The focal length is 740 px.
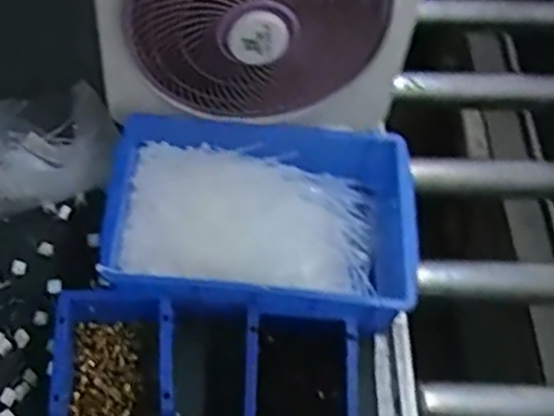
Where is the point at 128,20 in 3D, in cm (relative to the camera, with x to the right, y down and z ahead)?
(-15.2, -19.1, 75.5)

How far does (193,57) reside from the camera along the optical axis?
0.786 m

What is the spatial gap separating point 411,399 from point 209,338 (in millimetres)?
211

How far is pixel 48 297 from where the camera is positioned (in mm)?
733

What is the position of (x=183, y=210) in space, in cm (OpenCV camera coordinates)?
(-9.7, 0.2, 76.3)

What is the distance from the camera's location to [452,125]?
128.0cm

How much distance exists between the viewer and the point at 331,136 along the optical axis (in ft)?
2.687

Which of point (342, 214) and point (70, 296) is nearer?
point (70, 296)

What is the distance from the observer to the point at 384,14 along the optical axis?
2.539 feet

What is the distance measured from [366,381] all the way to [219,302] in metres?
0.180

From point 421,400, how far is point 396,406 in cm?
3.2

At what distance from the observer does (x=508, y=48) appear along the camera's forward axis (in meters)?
1.325

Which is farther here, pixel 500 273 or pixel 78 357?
pixel 500 273

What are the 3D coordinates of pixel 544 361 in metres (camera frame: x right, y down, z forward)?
(0.366, 0.214, 1.066)

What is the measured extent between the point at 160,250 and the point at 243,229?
0.285 ft

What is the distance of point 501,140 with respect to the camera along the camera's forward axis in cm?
139.0

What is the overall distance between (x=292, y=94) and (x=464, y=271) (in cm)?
28.1

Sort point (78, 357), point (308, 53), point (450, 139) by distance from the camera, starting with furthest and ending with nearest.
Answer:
point (450, 139) → point (308, 53) → point (78, 357)

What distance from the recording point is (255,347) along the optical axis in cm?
66.8

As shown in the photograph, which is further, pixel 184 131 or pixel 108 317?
pixel 184 131

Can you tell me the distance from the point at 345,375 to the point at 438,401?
17.3cm

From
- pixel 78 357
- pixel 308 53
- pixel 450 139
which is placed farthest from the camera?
pixel 450 139

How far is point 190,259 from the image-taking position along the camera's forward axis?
737 millimetres
